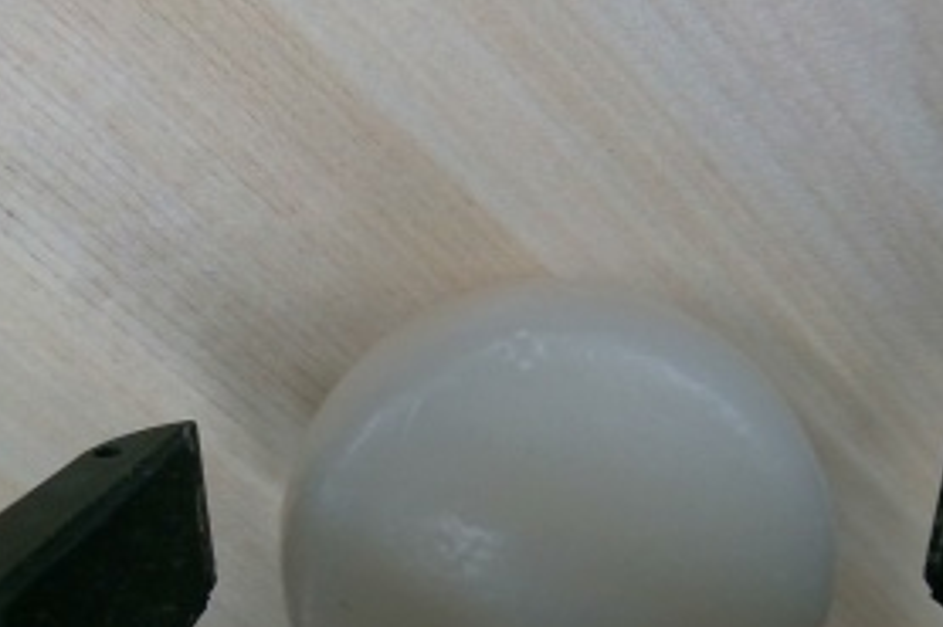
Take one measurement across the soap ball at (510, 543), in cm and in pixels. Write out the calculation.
Actual size: about 6.0 cm
Edge pixels: (283, 543), (829, 543)
Size in pixels = 829 - 283 = 546 px
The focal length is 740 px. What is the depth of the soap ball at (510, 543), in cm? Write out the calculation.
Distance from the camera = focal length * actual size / size in pixels = 740 * 6.0 / 546 = 8.1 cm
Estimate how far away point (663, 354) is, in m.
0.074
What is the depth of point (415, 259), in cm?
10.9
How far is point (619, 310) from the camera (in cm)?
7.7
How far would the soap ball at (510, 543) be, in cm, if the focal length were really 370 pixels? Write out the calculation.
Distance from the camera = focal length * actual size / size in pixels = 370 * 6.0 / 546 = 4.1 cm
